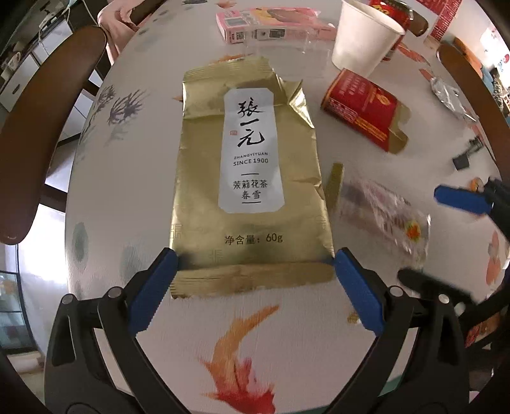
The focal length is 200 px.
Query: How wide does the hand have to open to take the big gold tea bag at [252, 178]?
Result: 3.8 inches
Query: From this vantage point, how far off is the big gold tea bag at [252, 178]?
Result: 4.8 inches
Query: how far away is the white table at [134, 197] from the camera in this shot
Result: 5.5 inches
